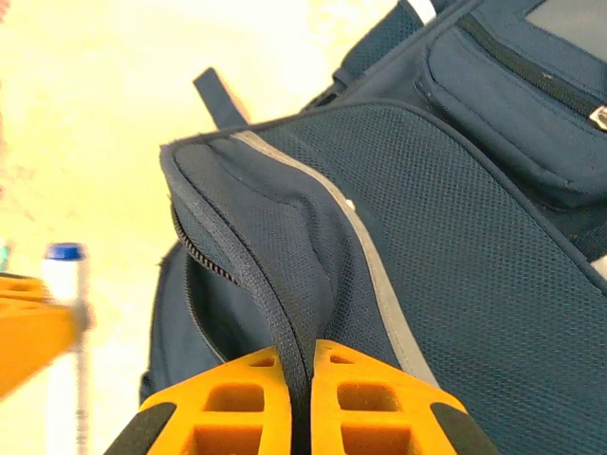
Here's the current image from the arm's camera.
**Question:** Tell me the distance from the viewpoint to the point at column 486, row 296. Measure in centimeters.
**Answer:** approx. 14.4 cm

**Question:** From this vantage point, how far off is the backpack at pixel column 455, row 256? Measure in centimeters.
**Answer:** approx. 15.1 cm

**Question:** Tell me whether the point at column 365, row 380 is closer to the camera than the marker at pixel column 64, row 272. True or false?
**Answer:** true

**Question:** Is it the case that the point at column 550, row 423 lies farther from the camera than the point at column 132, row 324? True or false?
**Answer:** false

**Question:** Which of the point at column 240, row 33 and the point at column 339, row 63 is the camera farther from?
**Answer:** the point at column 240, row 33

